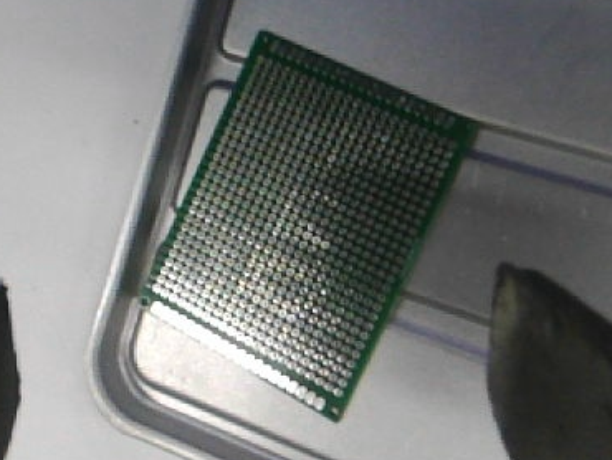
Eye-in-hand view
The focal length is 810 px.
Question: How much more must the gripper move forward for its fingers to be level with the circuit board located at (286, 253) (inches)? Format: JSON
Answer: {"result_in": 2.9}

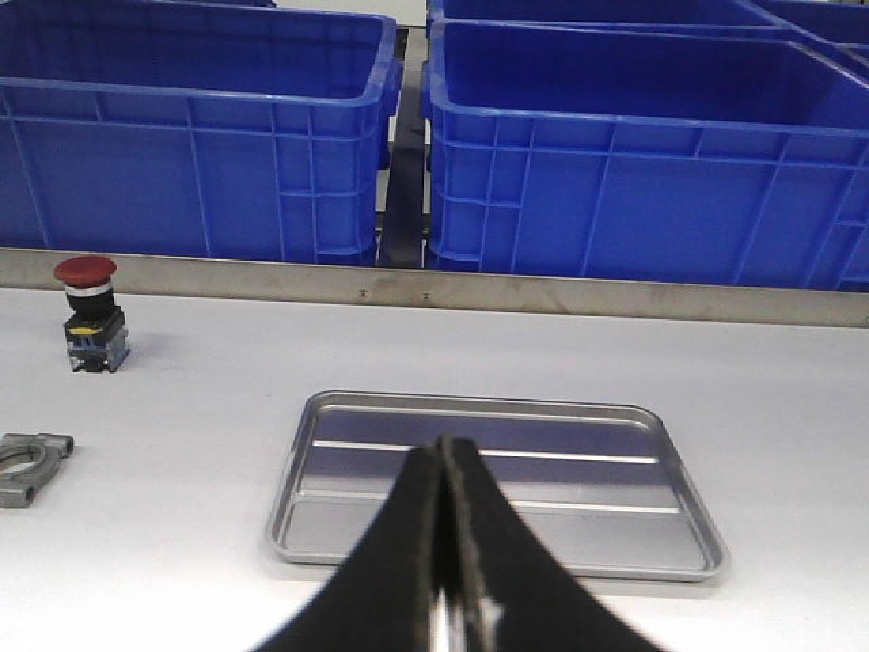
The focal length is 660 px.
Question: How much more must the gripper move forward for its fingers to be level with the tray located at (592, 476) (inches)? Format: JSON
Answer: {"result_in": 9.1}

